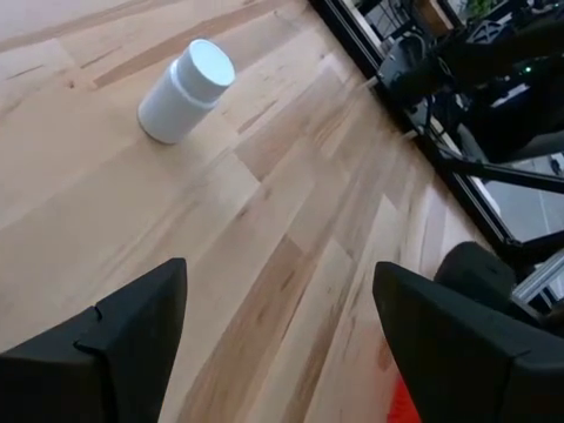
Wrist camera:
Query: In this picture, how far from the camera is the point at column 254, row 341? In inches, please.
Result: Maybe 10.4in.
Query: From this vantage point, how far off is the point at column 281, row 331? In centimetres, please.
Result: Close to 28.6cm.
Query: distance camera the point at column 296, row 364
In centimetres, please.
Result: Somewhere near 28.5cm.
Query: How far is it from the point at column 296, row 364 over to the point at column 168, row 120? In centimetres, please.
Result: 20.1cm
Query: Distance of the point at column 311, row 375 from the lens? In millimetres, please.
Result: The camera is 291mm from the point at column 311, row 375.
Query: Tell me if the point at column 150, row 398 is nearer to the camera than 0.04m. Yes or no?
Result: No
